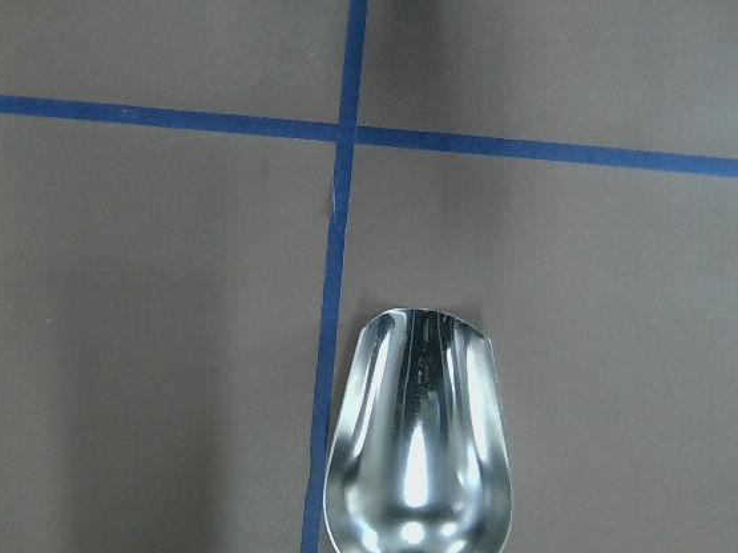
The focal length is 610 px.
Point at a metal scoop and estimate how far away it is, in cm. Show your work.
Pixel: (420, 451)
Edges: (326, 473), (509, 473)
Size in pixels = 509 - 326 = 183 px
Real size ~ 10.0 cm
Distance from the camera = focal length * real size / size in pixels = 610 * 10.0 / 183 = 33.3 cm
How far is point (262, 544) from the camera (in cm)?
35.2
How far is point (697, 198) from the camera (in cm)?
34.4
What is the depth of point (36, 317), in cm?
34.4
